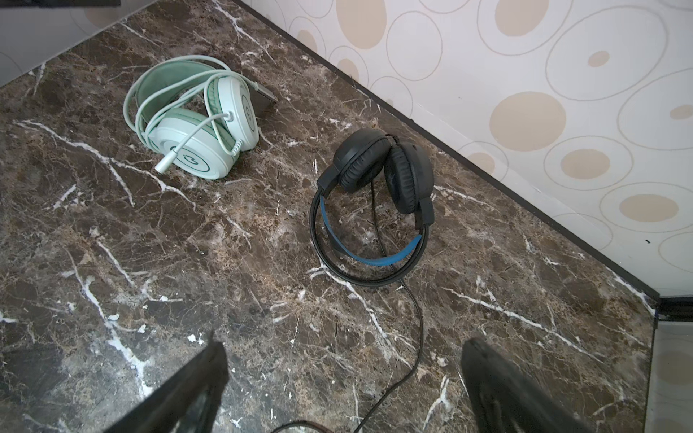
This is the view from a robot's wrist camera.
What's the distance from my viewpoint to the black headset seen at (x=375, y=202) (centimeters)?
42.1 cm
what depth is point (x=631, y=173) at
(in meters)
0.363 m
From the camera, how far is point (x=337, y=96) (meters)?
0.486 m
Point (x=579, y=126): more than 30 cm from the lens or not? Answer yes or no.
yes
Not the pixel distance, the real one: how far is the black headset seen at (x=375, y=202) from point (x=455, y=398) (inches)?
11.4 in
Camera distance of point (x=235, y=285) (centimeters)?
34.5 cm
